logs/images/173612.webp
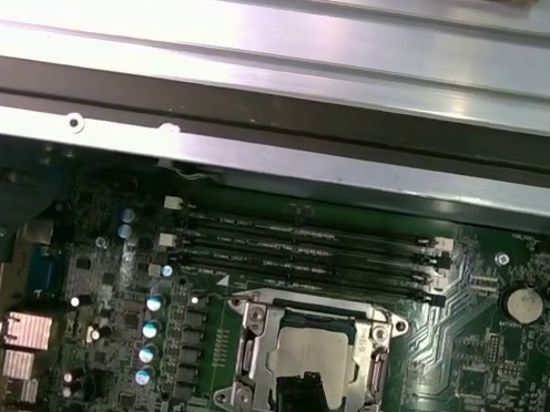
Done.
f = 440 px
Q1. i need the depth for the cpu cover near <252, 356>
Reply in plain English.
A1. It's 9.4 inches away.

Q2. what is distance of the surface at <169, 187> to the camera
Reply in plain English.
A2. About 9.9 inches.

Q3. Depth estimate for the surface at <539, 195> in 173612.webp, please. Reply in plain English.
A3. The surface at <539, 195> in 173612.webp sits about 4.0 inches away.

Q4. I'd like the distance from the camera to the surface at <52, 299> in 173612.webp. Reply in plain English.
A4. 9.6 inches.

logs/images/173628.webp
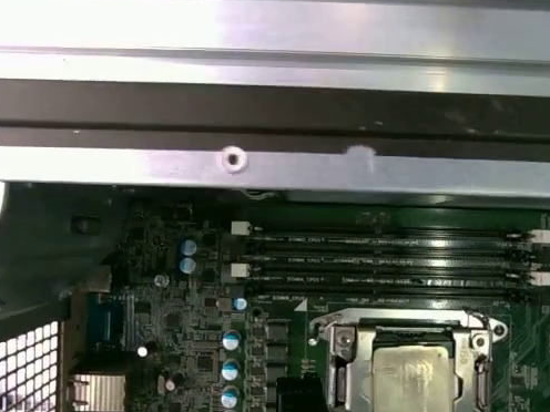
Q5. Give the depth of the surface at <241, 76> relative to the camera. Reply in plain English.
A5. Its depth is about 10.3 inches.

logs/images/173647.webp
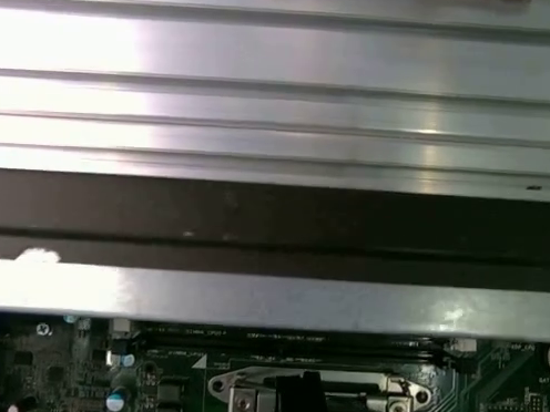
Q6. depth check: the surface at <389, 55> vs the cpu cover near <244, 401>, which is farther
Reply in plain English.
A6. The surface at <389, 55> sits farther back.

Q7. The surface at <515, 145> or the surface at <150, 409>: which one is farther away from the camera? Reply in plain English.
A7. I think the surface at <515, 145>.

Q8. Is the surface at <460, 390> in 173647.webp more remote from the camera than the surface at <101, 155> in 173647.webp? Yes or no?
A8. no

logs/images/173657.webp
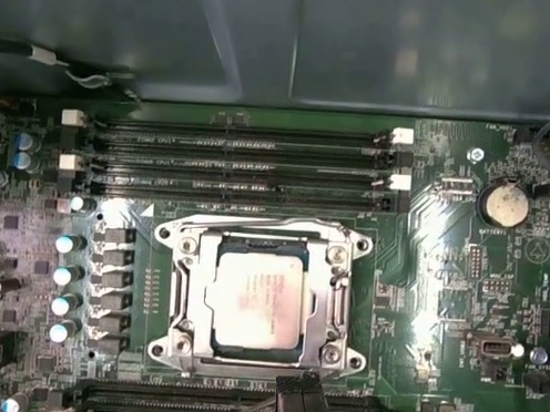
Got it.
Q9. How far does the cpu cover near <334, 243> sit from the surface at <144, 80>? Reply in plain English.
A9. Just about 4.4 inches.

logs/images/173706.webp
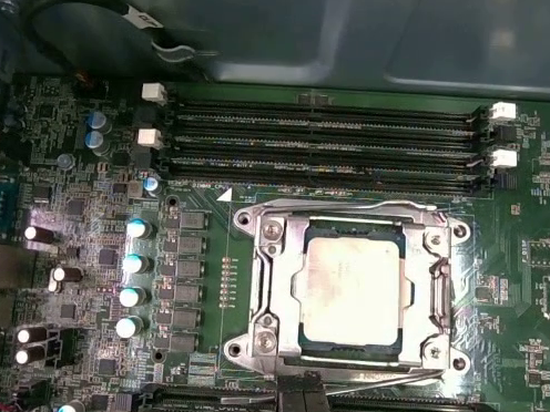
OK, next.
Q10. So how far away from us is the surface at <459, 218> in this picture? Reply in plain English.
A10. Maybe 7.6 inches.

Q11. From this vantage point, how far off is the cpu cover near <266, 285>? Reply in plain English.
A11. I'd say 7.2 inches.

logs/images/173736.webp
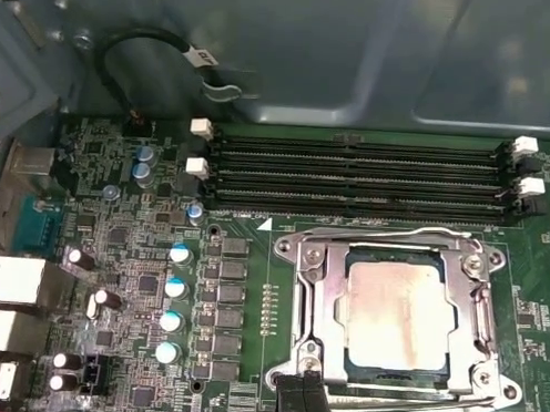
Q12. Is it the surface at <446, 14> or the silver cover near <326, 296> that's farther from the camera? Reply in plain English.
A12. The silver cover near <326, 296> is more distant.

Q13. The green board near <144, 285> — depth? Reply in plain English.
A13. 7.4 inches.

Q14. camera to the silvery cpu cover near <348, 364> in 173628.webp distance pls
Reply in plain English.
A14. About 8.6 inches from the camera.

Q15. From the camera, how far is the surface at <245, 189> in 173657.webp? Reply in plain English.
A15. Looks like 8.2 inches.

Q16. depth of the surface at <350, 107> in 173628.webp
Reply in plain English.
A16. 3.1 inches or so.

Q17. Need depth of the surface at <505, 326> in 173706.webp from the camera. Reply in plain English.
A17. Depth: 7.3 inches.

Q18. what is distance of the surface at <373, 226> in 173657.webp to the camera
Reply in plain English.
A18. It's 8.3 inches away.

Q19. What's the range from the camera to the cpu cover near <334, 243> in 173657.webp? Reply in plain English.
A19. It's roughly 8.0 inches from the lens.

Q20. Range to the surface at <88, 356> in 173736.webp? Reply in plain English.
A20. About 6.6 inches from the camera.

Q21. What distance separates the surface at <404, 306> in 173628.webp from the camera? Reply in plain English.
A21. Depth: 8.9 inches.

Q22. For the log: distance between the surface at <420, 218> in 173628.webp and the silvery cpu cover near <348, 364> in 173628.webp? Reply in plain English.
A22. That's roughly 3.3 inches.

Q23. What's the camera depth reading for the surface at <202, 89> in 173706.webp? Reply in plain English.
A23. It's about 8.0 inches away.

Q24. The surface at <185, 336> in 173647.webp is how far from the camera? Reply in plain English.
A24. Approximately 7.8 inches.

